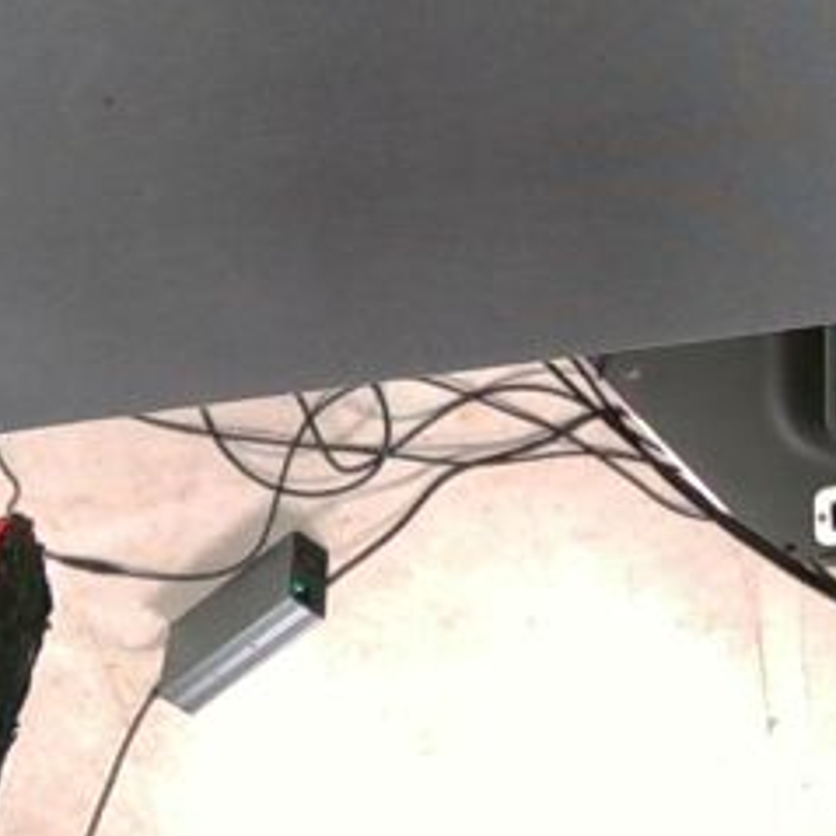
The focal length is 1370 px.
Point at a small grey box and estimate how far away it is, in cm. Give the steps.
Position in the image: (271, 603)
Edge pixels: (158, 686), (326, 560)
Size in the image = √((326 − 158)² + (686 − 560)²) = 210 px
Physical size ≈ 22.6 cm
Distance = focal length × physical size ÷ size in the image = 1370 × 22.6 ÷ 210 = 147.4 cm
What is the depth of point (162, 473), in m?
1.42
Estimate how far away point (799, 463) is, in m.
1.00
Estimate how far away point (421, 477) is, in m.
1.44
